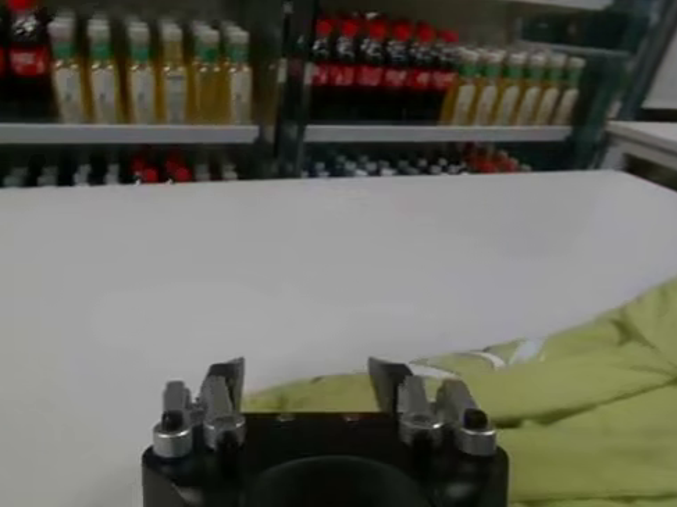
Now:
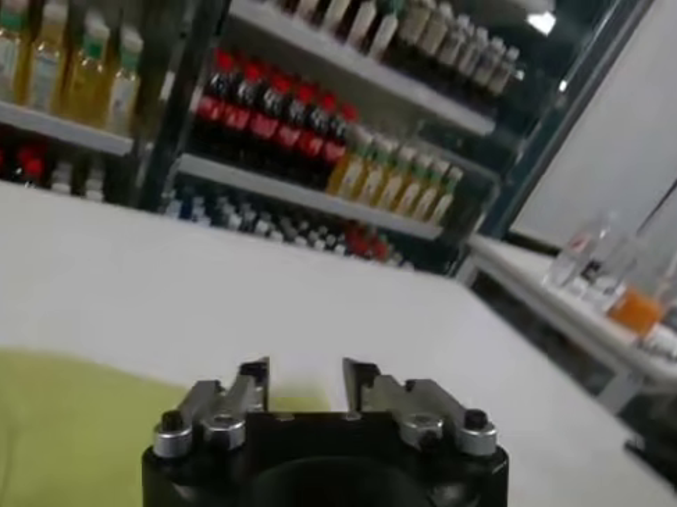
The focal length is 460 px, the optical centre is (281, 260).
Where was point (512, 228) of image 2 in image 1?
[645, 105]
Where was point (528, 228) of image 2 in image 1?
[667, 100]
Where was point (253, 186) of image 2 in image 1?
[373, 137]
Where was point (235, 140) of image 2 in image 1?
[345, 98]
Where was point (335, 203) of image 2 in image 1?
[453, 131]
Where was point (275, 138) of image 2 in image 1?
[383, 84]
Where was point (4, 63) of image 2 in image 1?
[144, 91]
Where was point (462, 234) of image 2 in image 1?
[596, 125]
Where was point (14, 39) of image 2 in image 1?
[146, 68]
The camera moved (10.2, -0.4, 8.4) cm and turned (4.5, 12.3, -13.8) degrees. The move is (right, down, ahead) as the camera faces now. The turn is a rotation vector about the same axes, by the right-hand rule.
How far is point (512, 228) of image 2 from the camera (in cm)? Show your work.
Match in image 1: (645, 105)
Lens distortion: small
With the camera's turn undone = (645, 105) rotated by (-4.5, -12.3, 13.8) degrees = (520, 228)
Disparity in x = 520 - 512 = 8 px, too small to triangulate
Depth: about 259.6 cm
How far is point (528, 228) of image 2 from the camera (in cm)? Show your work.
Match in image 1: (667, 100)
Lens distortion: small
With the camera's turn undone = (667, 100) rotated by (-4.5, -12.3, 13.8) degrees = (537, 229)
Disparity in x = 537 - 528 = 9 px, too small to triangulate
Depth: about 264.1 cm
